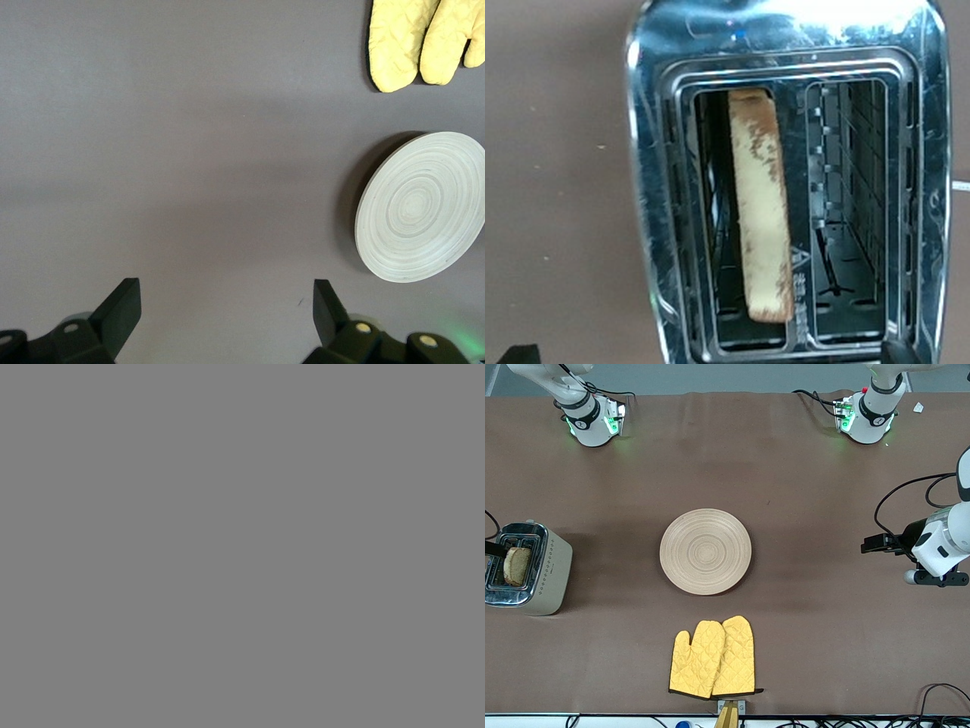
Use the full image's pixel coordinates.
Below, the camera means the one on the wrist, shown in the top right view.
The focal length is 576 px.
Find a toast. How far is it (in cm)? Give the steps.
Pixel: (761, 225)
Edge pixels: (738, 208), (787, 204)
Size in the image = √((787 - 738)² + (208 - 204)²) = 49 px
Actual size ≈ 2.4 cm
Depth = focal length · actual size / size in the image = 576 · 2.4 / 49 = 28.2 cm
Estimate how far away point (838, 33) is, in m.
0.251
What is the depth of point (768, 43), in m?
0.252
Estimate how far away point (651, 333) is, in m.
0.505
